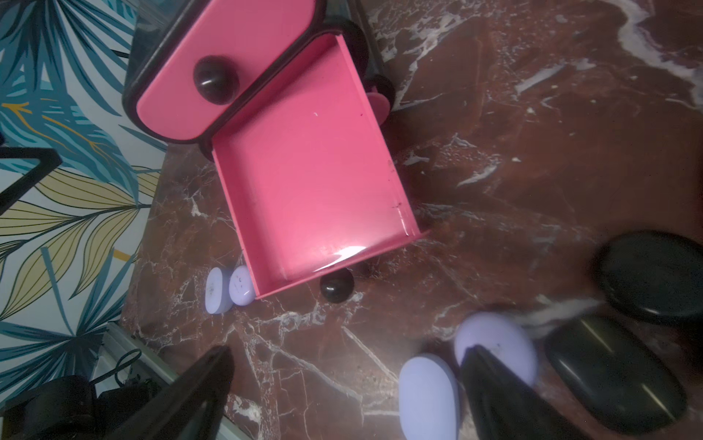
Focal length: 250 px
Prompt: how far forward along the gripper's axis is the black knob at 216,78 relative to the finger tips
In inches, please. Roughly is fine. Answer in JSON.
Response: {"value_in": 5}

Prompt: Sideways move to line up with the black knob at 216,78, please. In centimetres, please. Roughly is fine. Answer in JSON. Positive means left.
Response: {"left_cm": 9}

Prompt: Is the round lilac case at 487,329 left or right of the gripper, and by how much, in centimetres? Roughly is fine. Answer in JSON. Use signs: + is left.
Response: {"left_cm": -10}

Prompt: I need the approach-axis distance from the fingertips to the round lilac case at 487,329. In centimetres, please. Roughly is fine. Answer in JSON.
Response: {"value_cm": 6}

